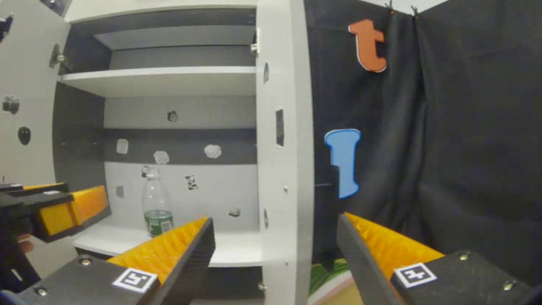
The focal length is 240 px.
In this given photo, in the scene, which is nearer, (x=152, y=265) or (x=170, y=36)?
(x=152, y=265)

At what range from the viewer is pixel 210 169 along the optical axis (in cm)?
70.9

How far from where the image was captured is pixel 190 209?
709mm

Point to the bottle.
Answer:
(156,208)

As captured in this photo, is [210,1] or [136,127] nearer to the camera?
[210,1]

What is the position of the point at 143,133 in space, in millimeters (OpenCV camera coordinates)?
(-394, -56, 657)

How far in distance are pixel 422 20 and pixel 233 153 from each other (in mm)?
1136

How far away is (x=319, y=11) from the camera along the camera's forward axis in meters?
0.799

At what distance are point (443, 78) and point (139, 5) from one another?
44.90 inches

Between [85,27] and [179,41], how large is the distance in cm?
29.4

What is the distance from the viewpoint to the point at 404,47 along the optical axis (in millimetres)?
886

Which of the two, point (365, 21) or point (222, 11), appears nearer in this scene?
point (222, 11)

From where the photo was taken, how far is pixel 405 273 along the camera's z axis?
0.074m

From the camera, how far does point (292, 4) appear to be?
178 mm

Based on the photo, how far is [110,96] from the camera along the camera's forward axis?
0.595m

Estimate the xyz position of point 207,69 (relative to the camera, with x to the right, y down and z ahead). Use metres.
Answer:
(-0.120, -0.174, 0.408)

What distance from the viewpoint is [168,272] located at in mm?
89

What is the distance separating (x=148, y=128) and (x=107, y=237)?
1.289ft
